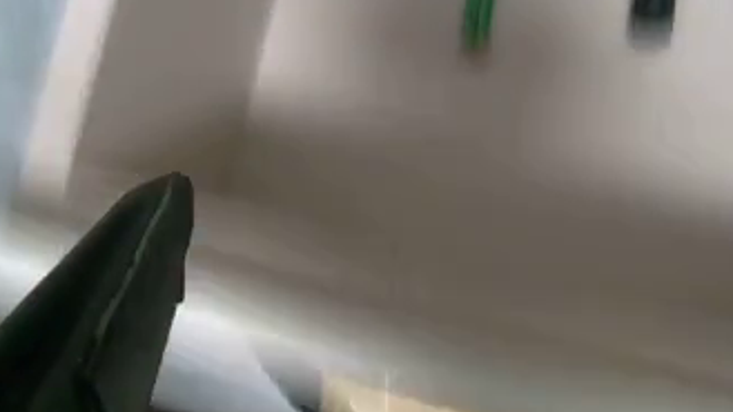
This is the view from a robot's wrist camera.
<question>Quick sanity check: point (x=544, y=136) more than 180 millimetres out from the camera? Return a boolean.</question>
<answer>True</answer>
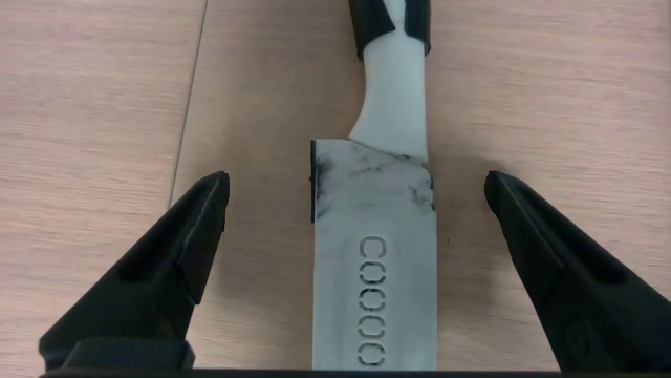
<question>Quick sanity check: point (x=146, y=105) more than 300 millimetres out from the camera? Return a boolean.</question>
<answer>False</answer>
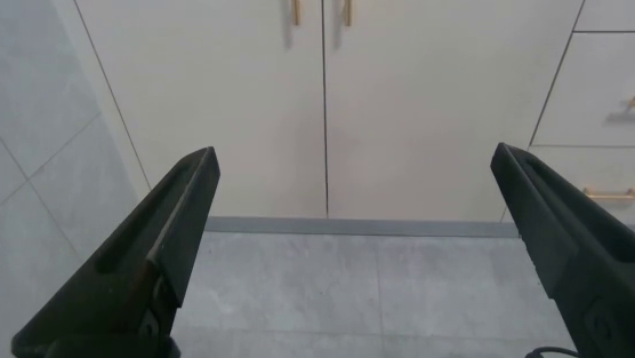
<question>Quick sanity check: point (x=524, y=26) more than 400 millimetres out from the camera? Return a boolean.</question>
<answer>True</answer>
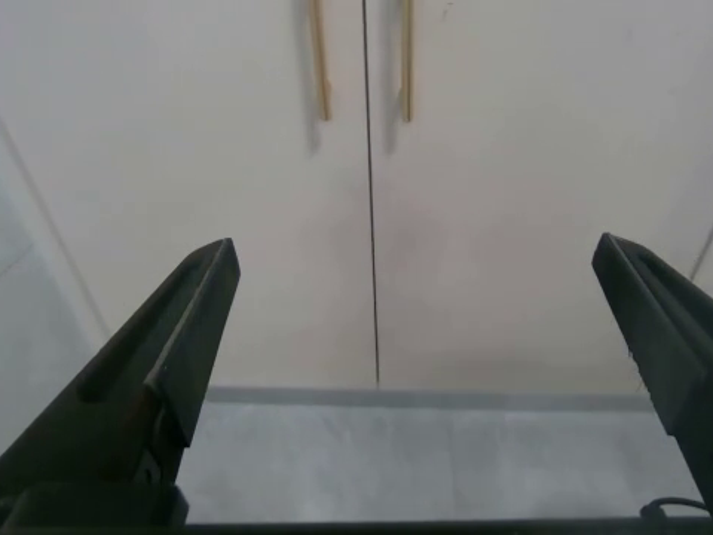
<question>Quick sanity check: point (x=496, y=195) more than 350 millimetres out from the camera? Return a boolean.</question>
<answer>True</answer>
